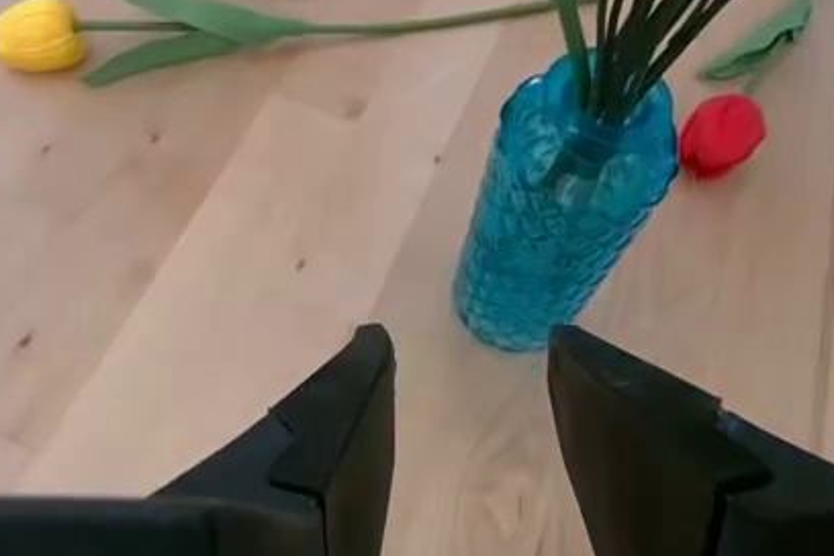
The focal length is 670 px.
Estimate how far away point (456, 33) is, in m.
0.37
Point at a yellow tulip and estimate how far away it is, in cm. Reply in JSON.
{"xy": [37, 33], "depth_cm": 32.6}
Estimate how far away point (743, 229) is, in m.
0.32
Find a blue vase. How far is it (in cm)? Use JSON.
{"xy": [559, 211], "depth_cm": 19.5}
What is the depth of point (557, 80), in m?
0.18
